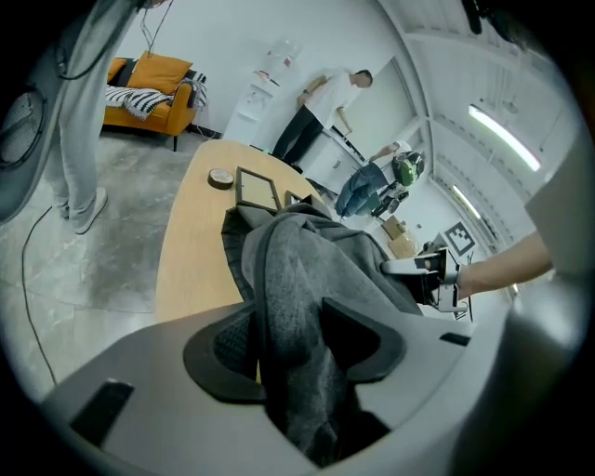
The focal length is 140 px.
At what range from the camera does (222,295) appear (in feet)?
0.55

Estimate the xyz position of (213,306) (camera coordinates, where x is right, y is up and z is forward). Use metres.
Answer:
(-0.107, -0.091, 0.153)

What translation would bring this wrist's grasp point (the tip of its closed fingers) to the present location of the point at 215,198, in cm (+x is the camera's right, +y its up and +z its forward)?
(-17.2, 12.8, 14.4)

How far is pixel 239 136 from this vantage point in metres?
1.11

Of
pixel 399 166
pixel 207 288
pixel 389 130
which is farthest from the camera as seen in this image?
pixel 389 130

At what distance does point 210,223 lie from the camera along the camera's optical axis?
0.22 m

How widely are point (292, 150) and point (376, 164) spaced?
98.3cm

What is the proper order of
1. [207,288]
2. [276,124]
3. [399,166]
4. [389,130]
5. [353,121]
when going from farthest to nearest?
[389,130], [353,121], [276,124], [399,166], [207,288]

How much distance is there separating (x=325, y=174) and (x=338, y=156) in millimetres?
272

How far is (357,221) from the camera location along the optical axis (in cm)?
234.7

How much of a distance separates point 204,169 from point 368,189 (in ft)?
5.30

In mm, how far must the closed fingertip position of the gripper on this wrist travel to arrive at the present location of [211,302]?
131

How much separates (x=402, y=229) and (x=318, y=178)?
331.6 centimetres

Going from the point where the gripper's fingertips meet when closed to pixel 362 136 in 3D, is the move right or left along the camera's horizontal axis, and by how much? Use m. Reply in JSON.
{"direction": "right", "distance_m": 1.115}

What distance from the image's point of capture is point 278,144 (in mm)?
1444

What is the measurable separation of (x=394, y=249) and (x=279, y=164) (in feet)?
11.02

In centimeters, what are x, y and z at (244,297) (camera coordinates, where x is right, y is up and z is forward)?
(-7.4, -8.8, 18.3)

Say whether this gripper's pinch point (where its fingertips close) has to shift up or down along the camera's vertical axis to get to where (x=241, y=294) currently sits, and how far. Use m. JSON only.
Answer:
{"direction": "down", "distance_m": 0.031}

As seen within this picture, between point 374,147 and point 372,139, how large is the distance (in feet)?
0.62

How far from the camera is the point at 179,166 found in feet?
2.43

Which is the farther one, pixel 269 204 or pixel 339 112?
pixel 339 112

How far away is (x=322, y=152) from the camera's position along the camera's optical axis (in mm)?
1414

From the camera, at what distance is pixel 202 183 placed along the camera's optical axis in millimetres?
254

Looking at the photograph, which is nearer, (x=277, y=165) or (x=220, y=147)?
(x=220, y=147)

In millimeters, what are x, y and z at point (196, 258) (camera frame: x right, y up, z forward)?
(-144, -34, 175)

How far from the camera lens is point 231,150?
400mm

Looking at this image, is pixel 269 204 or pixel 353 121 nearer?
pixel 269 204
